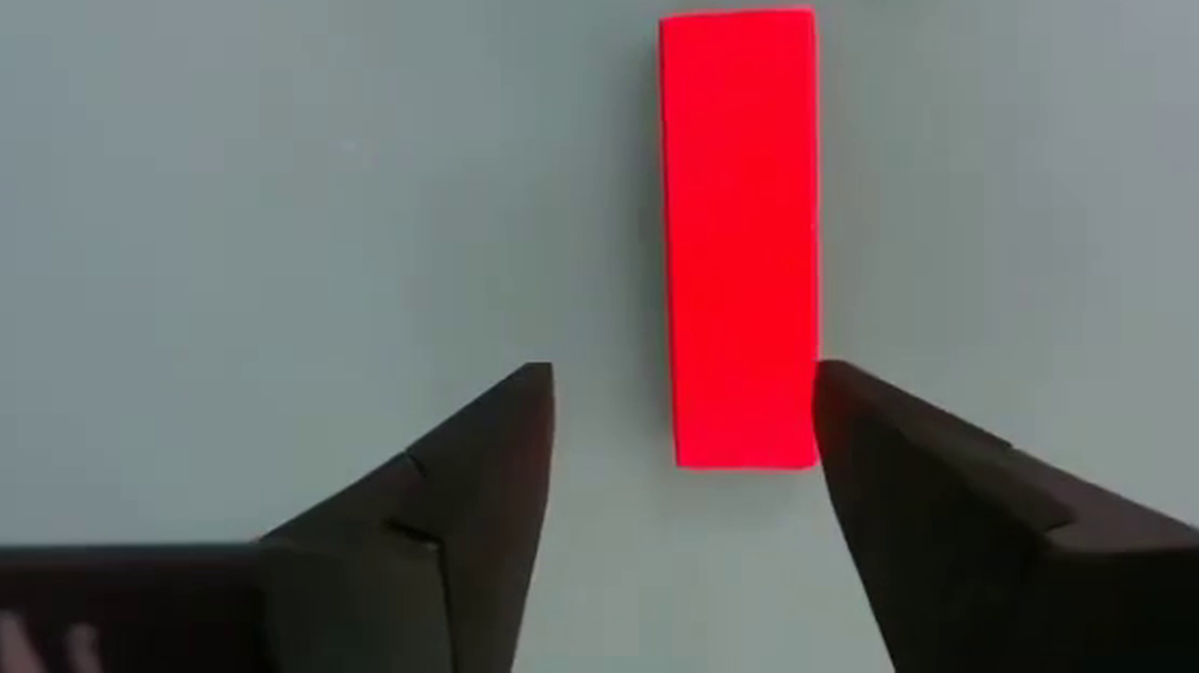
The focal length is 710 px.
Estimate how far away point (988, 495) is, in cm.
6.6
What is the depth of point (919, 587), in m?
0.078
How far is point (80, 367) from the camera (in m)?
0.181
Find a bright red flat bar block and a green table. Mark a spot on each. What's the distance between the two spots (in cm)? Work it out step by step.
Bright red flat bar block: at (740, 238), depth ≈ 14.2 cm
Green table: at (272, 154), depth ≈ 16.7 cm
Difference across the image ≈ 11.0 cm
Depth difference = 16.7 - 14.2 = 2.5 cm
Straight-line distance = √(difference across the image² + depth difference²) = √(11.0² + 2.5²) = 11.3 cm
